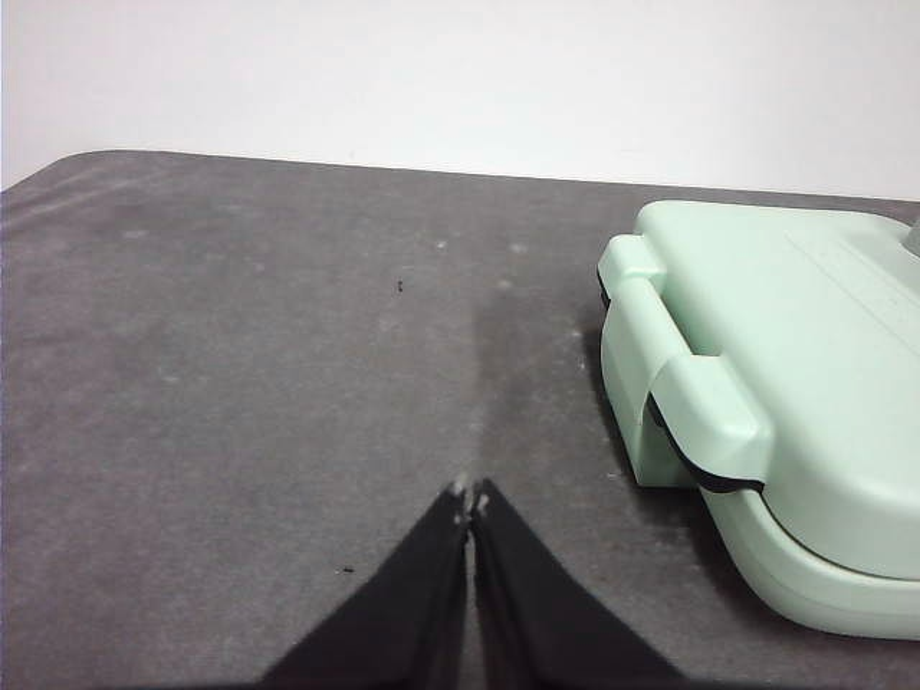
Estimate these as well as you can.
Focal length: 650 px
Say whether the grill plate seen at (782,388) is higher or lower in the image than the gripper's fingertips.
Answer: higher
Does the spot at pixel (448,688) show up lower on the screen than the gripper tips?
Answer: yes
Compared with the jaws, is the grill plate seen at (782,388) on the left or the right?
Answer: right
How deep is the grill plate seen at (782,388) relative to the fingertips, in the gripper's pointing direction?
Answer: 10 centimetres
